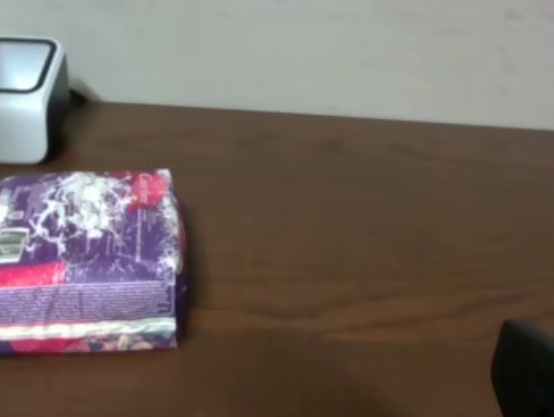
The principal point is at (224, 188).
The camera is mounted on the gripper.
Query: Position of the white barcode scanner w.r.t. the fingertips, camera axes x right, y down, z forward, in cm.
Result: (-19.0, -11.5, 36.0)
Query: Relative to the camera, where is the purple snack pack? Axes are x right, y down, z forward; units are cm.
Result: (-7.9, 5.2, 27.0)
